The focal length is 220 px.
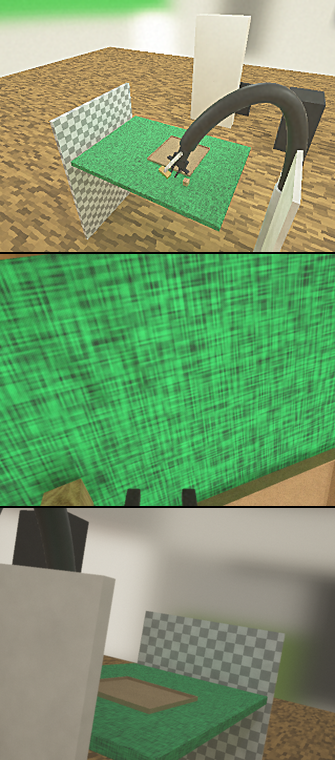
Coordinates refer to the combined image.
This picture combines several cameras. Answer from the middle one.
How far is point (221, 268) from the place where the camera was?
136mm

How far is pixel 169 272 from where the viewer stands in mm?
127

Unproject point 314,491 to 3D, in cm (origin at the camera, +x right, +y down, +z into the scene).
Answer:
(16.2, 12.2, 22.9)

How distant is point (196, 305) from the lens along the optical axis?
5.38 inches

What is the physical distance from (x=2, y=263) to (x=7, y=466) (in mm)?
109

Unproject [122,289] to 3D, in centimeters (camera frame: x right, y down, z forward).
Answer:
(-2.4, -4.9, 12.1)

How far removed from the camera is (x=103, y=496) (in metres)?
0.152

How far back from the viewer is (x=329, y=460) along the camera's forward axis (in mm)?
208

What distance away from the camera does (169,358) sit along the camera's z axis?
0.140 metres

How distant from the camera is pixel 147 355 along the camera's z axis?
0.135m

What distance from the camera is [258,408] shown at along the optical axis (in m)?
0.175

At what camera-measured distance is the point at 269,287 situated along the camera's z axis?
0.489 feet

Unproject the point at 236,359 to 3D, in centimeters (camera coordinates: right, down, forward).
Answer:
(4.9, -1.4, 15.6)
